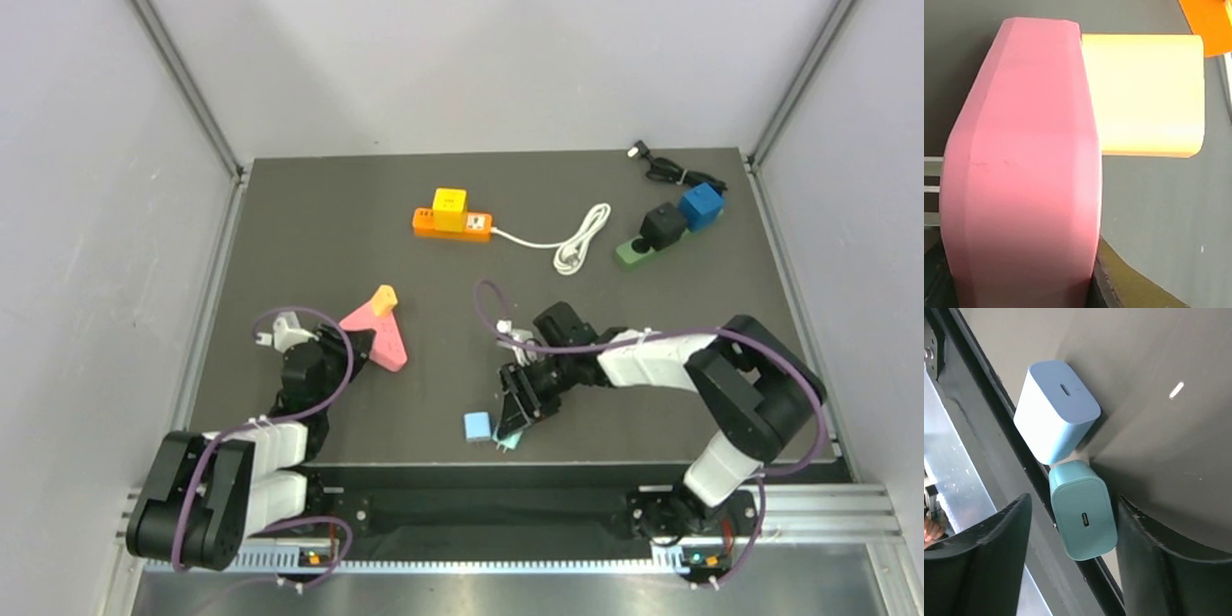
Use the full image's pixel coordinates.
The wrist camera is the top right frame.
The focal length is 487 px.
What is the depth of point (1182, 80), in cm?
16.7
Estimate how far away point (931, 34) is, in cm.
18.1
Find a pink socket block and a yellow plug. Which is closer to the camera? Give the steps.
Pink socket block: pixel (1017, 185), depth ≈ 9.3 cm
Yellow plug: pixel (1142, 98), depth ≈ 16.5 cm
Compare the depths: 9.3 < 16.5
Closer: pink socket block
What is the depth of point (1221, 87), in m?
0.434
